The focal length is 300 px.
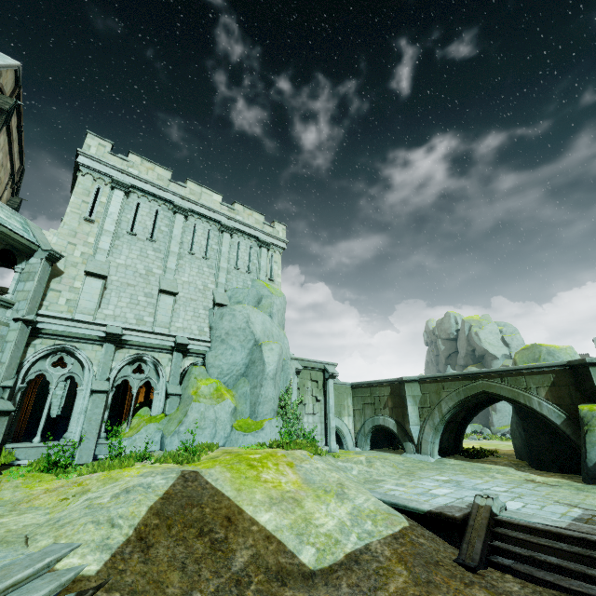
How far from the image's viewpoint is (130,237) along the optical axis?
16.7 metres

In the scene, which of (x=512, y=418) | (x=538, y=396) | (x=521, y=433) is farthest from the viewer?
(x=512, y=418)

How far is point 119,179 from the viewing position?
16.9 metres

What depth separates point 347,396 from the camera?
23.5m

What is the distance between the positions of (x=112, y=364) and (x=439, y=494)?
14646 mm

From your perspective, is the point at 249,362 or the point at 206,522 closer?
the point at 206,522

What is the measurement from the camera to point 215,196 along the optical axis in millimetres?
20984

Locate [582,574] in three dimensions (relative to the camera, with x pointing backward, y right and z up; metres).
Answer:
(-6.18, 5.90, -5.73)

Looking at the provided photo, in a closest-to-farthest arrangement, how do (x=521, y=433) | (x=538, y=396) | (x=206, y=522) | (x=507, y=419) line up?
(x=206, y=522) → (x=538, y=396) → (x=521, y=433) → (x=507, y=419)

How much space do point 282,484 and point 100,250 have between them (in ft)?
46.0

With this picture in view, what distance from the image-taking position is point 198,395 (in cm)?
1469

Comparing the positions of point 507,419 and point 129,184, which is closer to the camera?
point 129,184

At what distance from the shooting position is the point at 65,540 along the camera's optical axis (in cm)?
611

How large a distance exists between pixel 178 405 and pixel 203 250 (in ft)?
31.2

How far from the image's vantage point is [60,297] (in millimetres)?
13594

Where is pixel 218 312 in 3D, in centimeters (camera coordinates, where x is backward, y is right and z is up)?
(-1781, -476, -86)

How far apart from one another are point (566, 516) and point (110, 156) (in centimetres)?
2448

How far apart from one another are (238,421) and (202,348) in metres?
4.50

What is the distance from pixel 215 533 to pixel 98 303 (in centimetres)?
1153

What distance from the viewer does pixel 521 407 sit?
1538cm

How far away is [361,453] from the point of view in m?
19.8

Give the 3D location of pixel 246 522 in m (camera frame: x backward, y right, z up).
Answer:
(-7.73, -1.34, -5.83)

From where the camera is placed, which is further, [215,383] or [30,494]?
[215,383]
